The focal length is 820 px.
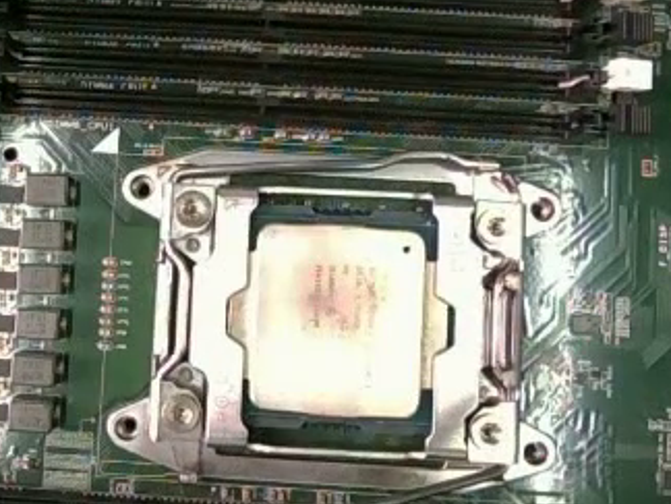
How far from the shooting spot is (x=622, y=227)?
204 mm

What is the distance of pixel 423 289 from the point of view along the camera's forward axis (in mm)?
190

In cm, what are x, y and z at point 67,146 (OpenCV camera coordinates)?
(-6.3, -2.5, 18.7)

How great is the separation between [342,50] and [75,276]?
0.083m

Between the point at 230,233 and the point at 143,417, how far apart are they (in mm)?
47

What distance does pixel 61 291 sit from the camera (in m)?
0.182

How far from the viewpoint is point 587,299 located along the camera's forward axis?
0.665 feet

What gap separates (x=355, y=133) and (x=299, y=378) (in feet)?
0.190

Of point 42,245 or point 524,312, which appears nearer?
point 42,245

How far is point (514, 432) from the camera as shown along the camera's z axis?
0.637 feet

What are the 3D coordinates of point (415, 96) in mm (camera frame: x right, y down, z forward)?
(19, -37, 197)

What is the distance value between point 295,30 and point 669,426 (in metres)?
0.126

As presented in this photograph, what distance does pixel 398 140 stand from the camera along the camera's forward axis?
196 mm

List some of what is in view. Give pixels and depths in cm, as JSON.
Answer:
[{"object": "lowered cpu cover", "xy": [506, 316], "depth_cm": 19.4}]

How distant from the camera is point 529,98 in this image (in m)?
0.200

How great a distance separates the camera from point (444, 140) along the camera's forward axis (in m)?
0.198

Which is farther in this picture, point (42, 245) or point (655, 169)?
point (655, 169)
